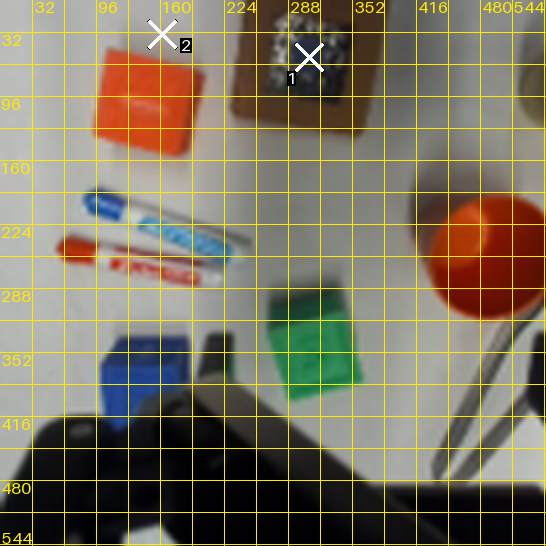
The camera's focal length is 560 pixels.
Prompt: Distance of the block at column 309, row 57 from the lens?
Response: Roughly 35.9 cm

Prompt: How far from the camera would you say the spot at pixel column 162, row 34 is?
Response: Roughly 38.8 cm

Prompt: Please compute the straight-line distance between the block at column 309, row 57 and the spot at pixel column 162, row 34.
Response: Roughly 10.9 cm

